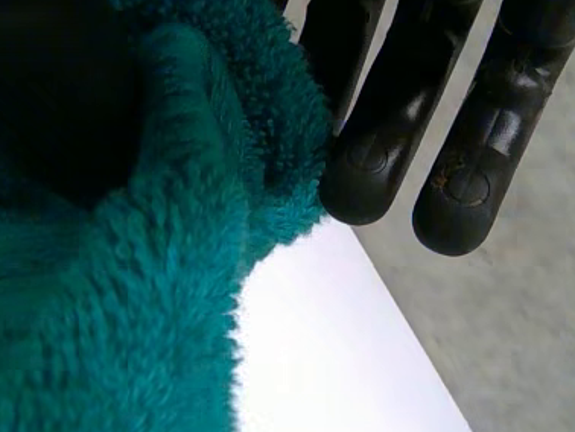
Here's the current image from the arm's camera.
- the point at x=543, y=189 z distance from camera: 602 mm
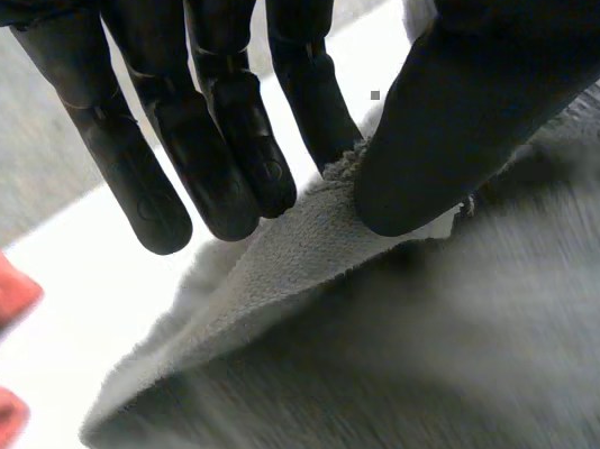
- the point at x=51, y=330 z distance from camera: 314 mm
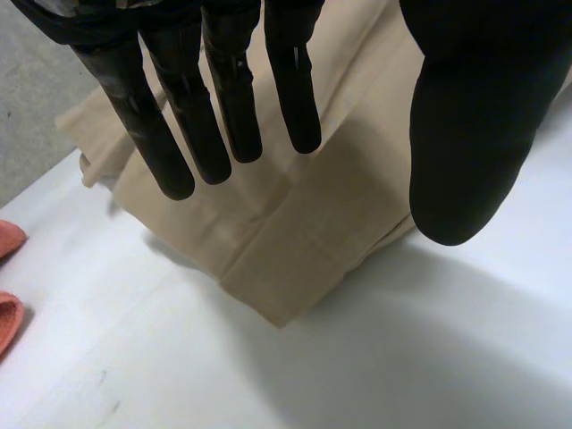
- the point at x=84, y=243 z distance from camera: 302 mm
